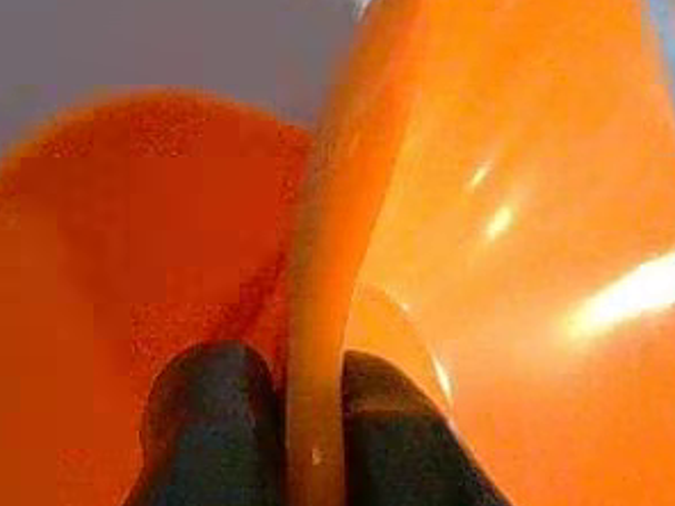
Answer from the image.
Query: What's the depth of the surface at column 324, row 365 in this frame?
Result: 3.1 inches
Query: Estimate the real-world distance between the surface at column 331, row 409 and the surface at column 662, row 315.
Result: 6.6 inches
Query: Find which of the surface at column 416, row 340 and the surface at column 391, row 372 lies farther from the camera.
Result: the surface at column 416, row 340
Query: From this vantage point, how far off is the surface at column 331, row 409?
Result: 2.9 inches
